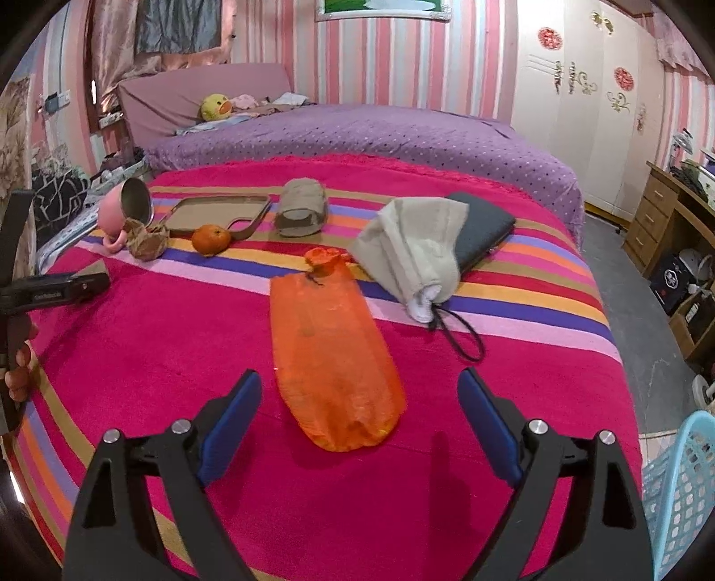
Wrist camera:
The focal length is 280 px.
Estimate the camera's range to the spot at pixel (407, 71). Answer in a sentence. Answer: It's 7 ft away.
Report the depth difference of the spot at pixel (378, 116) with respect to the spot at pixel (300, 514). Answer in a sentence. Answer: The spot at pixel (378, 116) is 4 ft farther back.
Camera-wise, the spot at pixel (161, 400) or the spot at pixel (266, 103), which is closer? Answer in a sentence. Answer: It's the spot at pixel (161, 400).
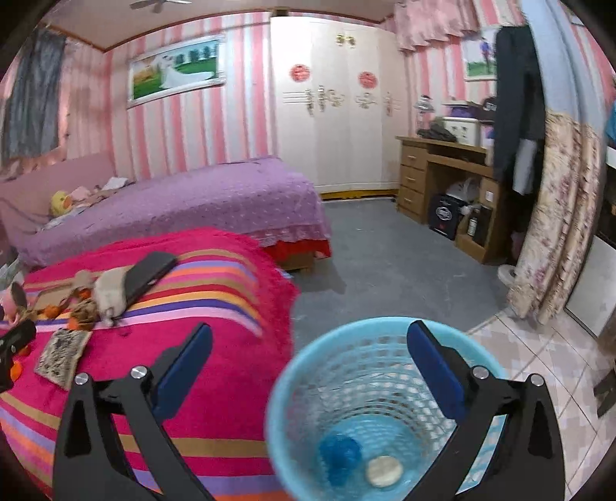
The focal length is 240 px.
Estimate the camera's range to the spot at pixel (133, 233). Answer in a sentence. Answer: It's 3 ft away.
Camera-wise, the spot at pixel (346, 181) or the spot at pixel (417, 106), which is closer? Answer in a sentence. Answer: It's the spot at pixel (417, 106).
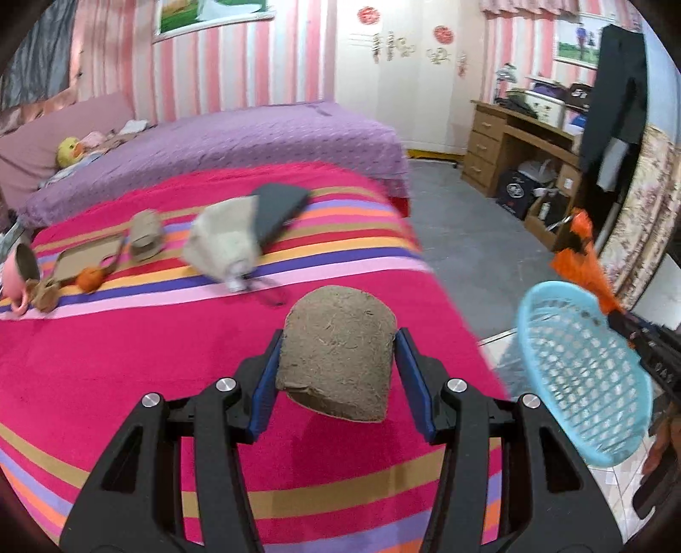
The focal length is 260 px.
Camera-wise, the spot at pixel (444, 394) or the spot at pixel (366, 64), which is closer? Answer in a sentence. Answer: It's the spot at pixel (444, 394).
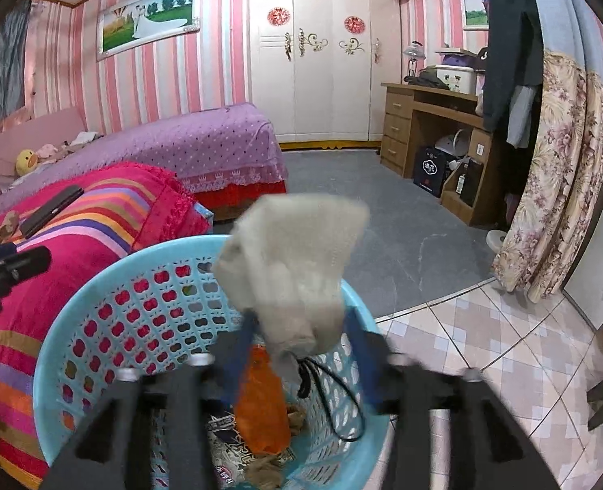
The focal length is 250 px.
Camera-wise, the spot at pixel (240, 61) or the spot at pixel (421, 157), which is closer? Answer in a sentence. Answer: It's the spot at pixel (421, 157).
